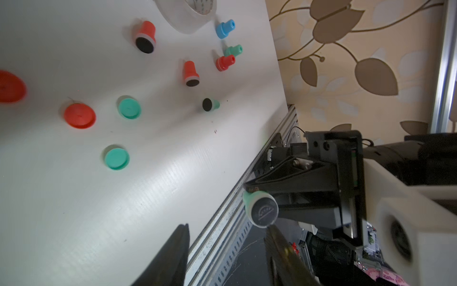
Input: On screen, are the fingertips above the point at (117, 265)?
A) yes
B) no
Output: A
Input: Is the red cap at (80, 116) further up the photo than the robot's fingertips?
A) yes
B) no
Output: A
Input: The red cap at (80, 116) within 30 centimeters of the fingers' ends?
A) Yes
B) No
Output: A
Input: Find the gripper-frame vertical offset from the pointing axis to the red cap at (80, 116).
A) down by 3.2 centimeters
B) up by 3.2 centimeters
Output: B
